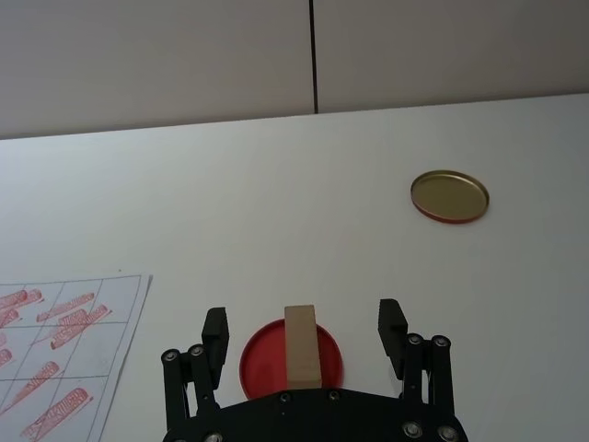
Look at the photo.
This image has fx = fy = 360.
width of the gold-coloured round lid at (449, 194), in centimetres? 6.4
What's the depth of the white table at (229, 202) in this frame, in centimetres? 33.8
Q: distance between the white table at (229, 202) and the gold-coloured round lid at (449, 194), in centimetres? 19.6
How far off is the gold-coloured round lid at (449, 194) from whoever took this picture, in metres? 0.314
